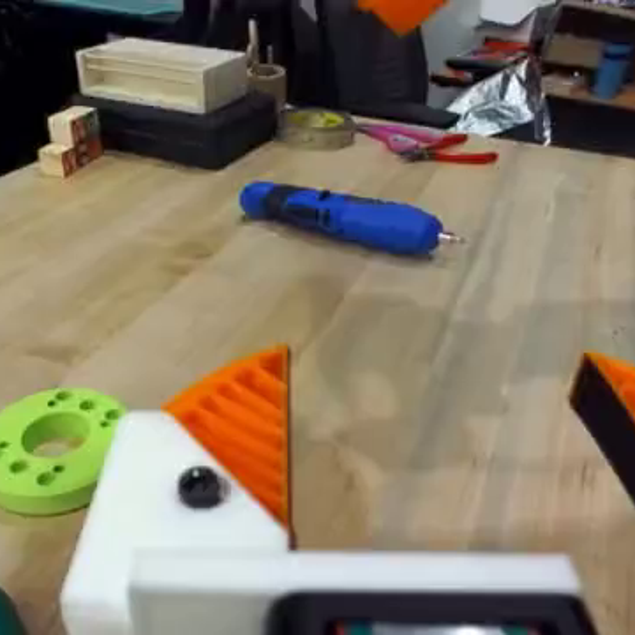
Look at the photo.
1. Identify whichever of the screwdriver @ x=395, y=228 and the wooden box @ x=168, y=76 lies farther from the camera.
The wooden box.
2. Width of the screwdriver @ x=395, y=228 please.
4.1cm.
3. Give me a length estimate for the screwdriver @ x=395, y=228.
22.2cm.
